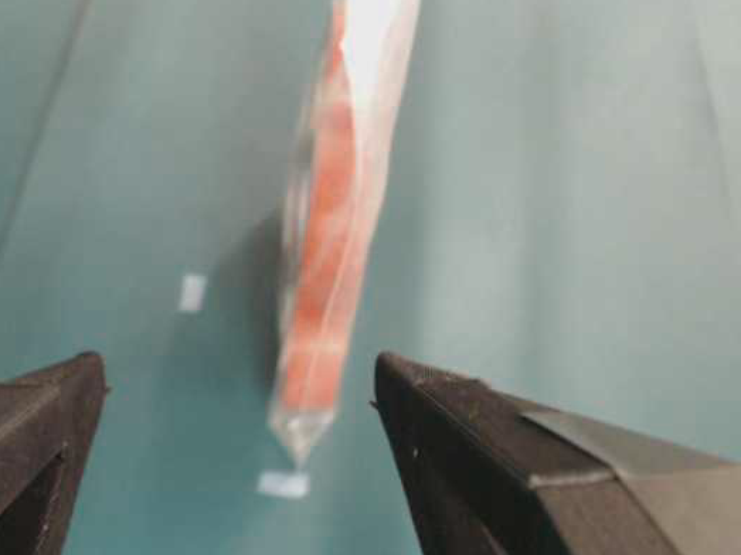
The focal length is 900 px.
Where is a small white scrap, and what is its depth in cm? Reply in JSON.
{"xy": [279, 484], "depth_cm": 30.3}
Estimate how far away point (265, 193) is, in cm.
37.8
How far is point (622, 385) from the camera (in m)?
0.338
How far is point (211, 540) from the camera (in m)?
0.290
